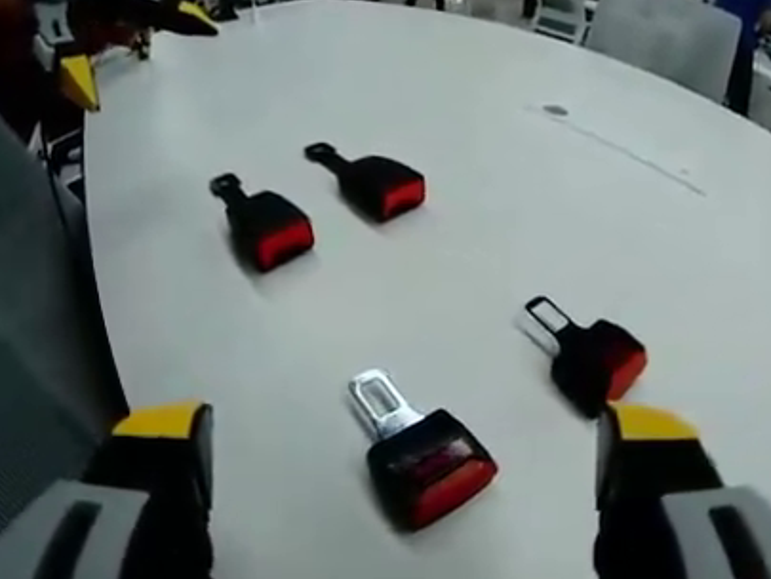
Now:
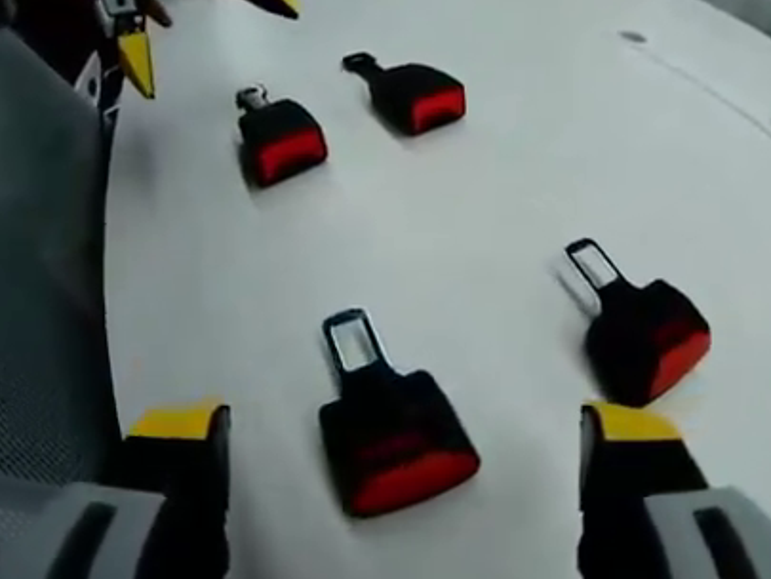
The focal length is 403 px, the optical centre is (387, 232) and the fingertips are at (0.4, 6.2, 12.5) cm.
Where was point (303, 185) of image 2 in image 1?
[297, 271]
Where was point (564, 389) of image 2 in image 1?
[541, 411]
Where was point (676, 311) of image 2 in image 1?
[618, 341]
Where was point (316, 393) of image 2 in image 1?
[354, 443]
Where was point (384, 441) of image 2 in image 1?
[426, 463]
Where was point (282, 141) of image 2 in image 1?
[276, 232]
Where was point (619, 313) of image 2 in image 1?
[574, 349]
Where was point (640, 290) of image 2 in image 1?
[587, 330]
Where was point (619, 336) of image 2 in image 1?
[577, 365]
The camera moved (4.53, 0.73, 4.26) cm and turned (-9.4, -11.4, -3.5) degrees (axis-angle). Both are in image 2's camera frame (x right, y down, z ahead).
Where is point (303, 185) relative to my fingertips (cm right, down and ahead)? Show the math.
In image 1: (297, 271)
Lens distortion: small
Corrected for the turn = (297, 271) rotated by (9.4, 11.4, 3.5) degrees = (379, 201)
Disparity in x = 379 - 303 = 76 px
Pixels from centre = 379 - 387 = -8 px
Depth = (focal length * move right - pixels from centre * move ahead) / disparity = (403 * 4.53 - (-8) * 4.26) / 76 = (1825.59 - (-34.08)) / 76 = 1859.67 / 76 = 24.5 cm
Right of the camera = (x - centre x) * depth / focal length = (303 - 387) * 24.5 / 403 = -5.1 cm
Down from the camera = (y - centre y) * depth / focal length = (185 - 232) * 24.5 / 403 = -2.9 cm
Offset = (right, down, depth) - fingertips = (-5.1, -2.9, 24.5) - (0.4, 6.2, 12.5) = (-5.5, -9.1, 12.0) cm
If I closed now, would that point be between the fingertips? no
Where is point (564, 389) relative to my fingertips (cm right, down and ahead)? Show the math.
In image 1: (541, 411)
Lens distortion: large, but it mostly cancels out here
Corrected for the turn = (541, 411) rotated by (9.4, 11.4, 3.5) degrees = (618, 361)
Disparity in x = 618 - 564 = 54 px
Pixels from centre = 618 - 387 = 231 px
Depth = (focal length * move right - pixels from centre * move ahead) / disparity = (403 * 4.53 - 231 * 4.26) / 54 = (1825.59 - 984.06) / 54 = 841.53 / 54 = 15.6 cm
Right of the camera: about 7.8 cm
Down from the camera: about 7.0 cm
Offset = (right, down, depth) - fingertips = (7.8, 7.0, 15.6) - (0.4, 6.2, 12.5) = (7.4, 0.8, 3.1) cm
If I closed now, would that point be between the fingertips? no
